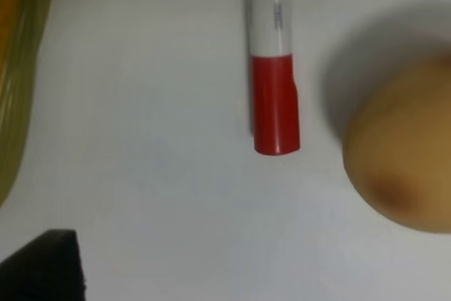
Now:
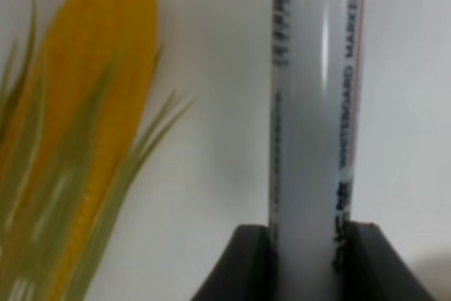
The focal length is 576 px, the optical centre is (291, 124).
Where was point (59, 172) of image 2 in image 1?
out of view
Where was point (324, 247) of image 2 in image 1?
moved
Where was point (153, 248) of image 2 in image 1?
[107, 18]
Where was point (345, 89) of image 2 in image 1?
moved
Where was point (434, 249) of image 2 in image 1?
[411, 2]
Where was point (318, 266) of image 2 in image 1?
moved
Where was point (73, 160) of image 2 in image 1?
out of view
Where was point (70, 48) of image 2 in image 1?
out of view
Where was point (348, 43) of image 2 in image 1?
moved
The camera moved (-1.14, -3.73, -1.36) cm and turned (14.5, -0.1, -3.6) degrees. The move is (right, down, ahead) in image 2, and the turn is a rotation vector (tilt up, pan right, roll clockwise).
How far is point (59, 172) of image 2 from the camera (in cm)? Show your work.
Match in image 1: out of view, so can't triangulate
Depth by eye ≈ 18.3 cm
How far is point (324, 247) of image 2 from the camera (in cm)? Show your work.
Match in image 1: it moved, so can't triangulate
Depth by eye ≈ 10.0 cm
